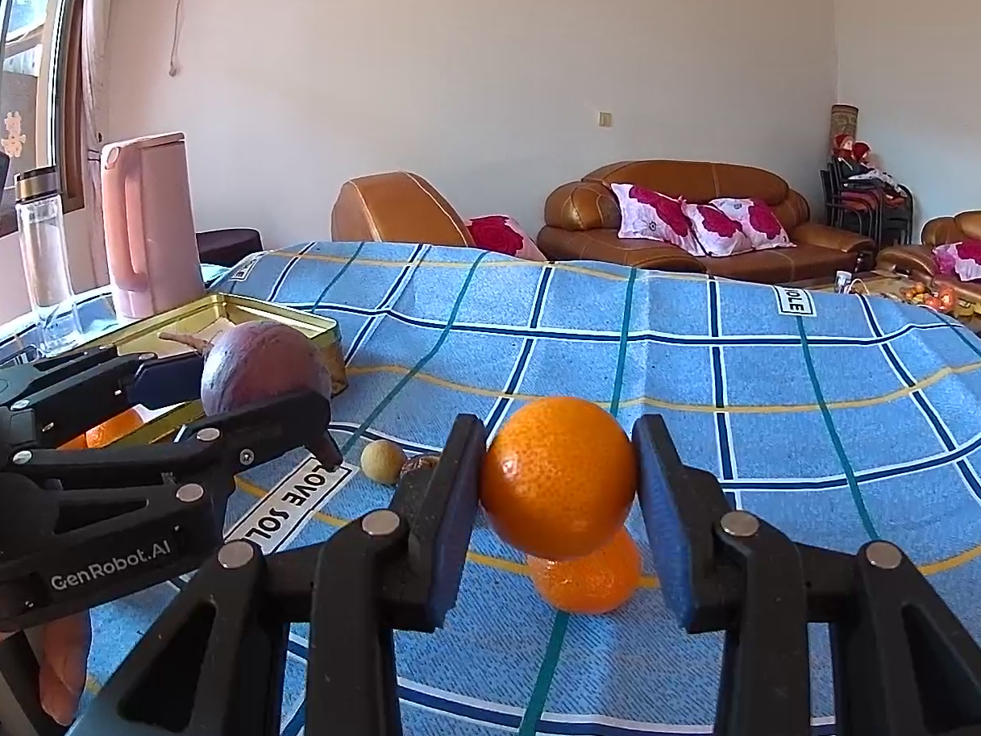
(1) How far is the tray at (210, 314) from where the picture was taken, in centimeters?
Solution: 41.2 cm.
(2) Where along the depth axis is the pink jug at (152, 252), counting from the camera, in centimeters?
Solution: 44.0 cm.
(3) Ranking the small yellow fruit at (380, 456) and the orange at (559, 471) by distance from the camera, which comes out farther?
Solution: The small yellow fruit.
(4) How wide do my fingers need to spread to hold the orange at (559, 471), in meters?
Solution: 0.034 m.
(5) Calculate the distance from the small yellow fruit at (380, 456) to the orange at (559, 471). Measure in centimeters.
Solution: 18.8 cm.
